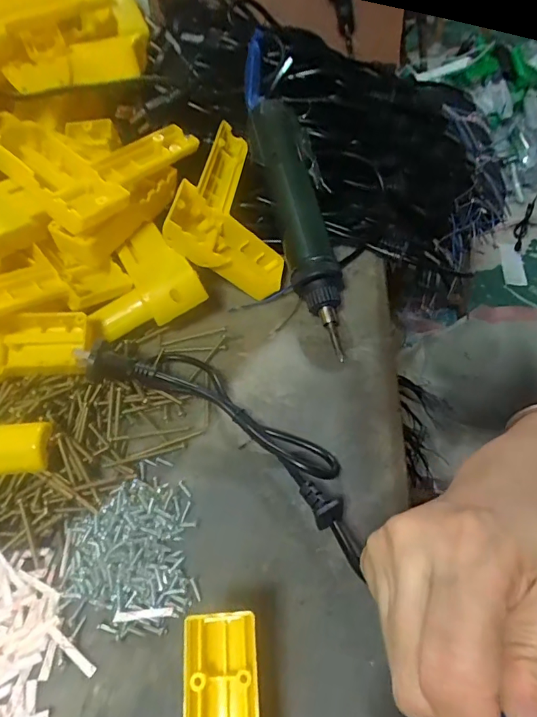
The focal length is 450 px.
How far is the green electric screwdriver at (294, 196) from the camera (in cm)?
40.4
